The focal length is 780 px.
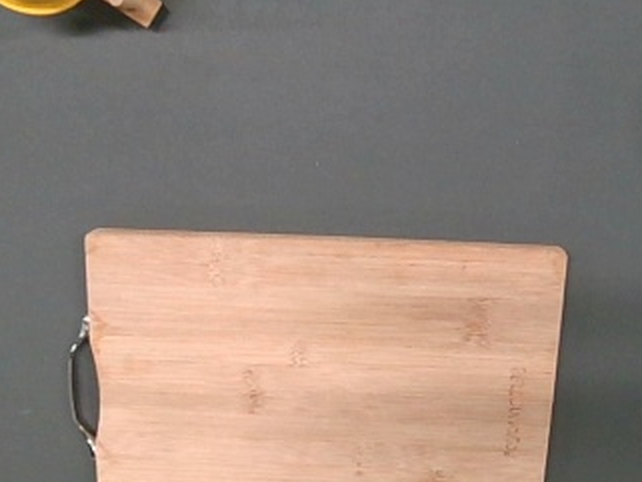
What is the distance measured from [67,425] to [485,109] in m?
0.38

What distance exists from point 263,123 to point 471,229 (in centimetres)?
16.0

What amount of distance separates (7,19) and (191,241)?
0.632ft

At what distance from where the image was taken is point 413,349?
543 millimetres

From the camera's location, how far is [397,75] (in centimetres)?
51.9

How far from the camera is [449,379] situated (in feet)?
1.79

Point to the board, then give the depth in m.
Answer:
(323, 387), 0.553 m

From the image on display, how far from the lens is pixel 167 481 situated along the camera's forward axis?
0.58 m

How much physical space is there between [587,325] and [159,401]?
0.31 metres

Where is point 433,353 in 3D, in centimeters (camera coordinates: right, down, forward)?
(7.9, 7.9, 54.2)

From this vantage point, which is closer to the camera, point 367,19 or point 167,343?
point 367,19

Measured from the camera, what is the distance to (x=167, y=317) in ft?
1.81

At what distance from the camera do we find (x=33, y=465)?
592mm

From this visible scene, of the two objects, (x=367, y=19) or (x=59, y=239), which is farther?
(x=59, y=239)

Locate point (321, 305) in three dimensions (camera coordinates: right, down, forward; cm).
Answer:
(0.0, 4.5, 54.1)

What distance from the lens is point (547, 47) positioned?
20.05 inches

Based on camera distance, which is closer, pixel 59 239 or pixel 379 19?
pixel 379 19

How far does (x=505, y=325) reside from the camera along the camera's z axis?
53.5 centimetres
